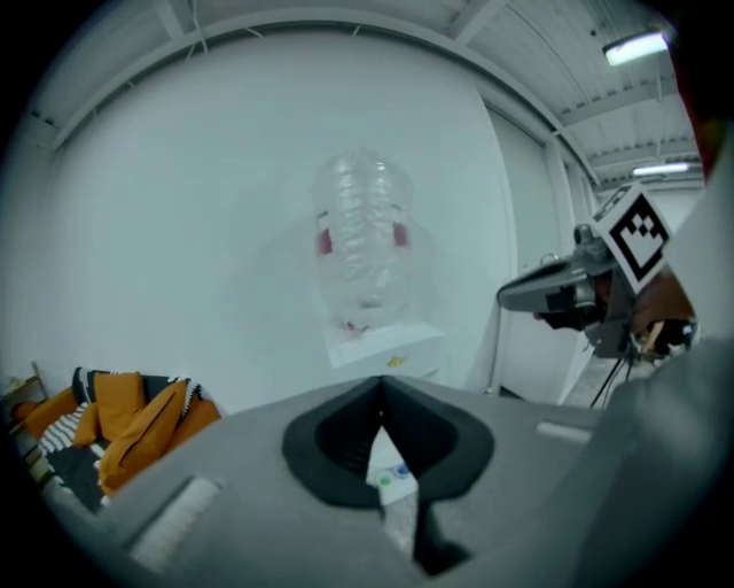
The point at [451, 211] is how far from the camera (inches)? ~29.6 in.
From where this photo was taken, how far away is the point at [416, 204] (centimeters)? ~68.9 cm.
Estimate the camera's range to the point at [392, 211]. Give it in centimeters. ~47.4 cm.
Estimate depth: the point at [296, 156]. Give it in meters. ~0.533 m.
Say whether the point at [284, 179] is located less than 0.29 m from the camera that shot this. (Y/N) N.
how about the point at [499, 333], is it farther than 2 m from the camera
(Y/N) N.
